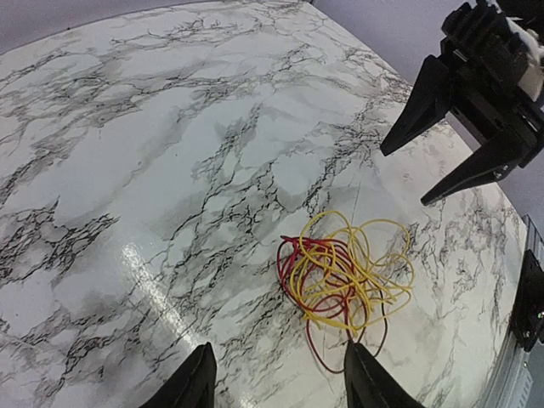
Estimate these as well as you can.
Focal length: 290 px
Lining the jaws up with the bare marble requires a translation of 3.8 inches left and 1.7 inches up.
The gripper's remaining advance to be level with the bare marble is 7.6 inches.
